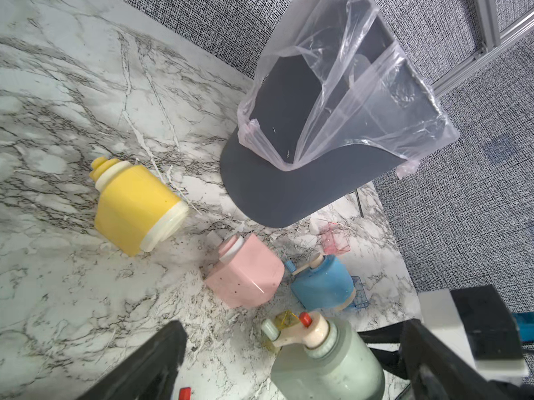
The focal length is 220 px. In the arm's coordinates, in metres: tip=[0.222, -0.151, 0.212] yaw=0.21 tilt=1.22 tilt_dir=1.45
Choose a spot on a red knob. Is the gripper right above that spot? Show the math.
Red knob: pixel (305, 318)
Spot straight below the gripper: (154, 356)
Gap right in the image ≈ 0.076 m
Gap up in the image ≈ 0.023 m
Image right, in the arm's axes = (cos(yaw), sin(yaw)) = (cos(0.21), sin(0.21)) = (0.978, 0.208)
Image up, in the arm's axes = (-sin(yaw), cos(yaw)) = (-0.208, 0.978)
Move = gap right · image right + gap up · image up = 0.076 · (0.978, 0.208) + 0.023 · (-0.208, 0.978) = (0.070, 0.038) m
Target = tip + move = (0.222, -0.151) + (0.070, 0.038) = (0.292, -0.113) m
Length of the move = √(0.070² + 0.038²) = 0.080 m
Lined up (within 0.02 m)? 0.080 ≥ 0.02, so no
